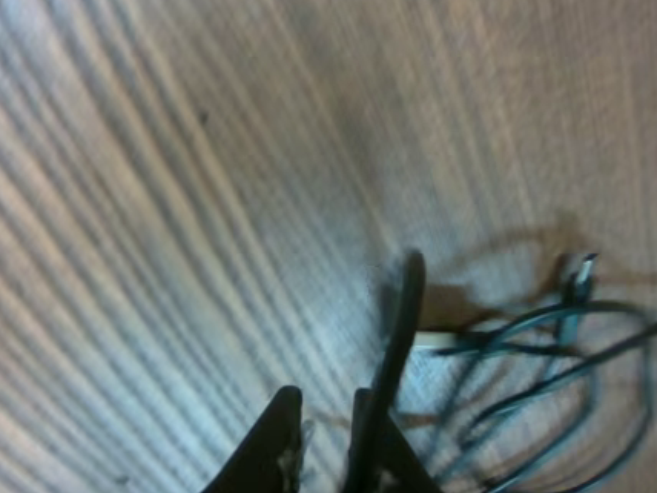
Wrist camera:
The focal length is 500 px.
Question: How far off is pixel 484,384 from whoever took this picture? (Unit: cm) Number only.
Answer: 16.5

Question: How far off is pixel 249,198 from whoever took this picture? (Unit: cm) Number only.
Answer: 11.4

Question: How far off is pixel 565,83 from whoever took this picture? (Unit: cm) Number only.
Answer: 11.4

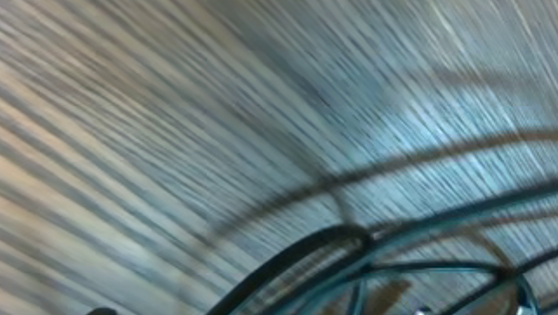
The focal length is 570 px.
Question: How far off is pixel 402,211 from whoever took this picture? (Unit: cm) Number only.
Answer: 15.3

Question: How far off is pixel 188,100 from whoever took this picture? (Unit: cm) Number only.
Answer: 11.8

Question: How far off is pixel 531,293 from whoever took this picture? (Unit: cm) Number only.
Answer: 19.4

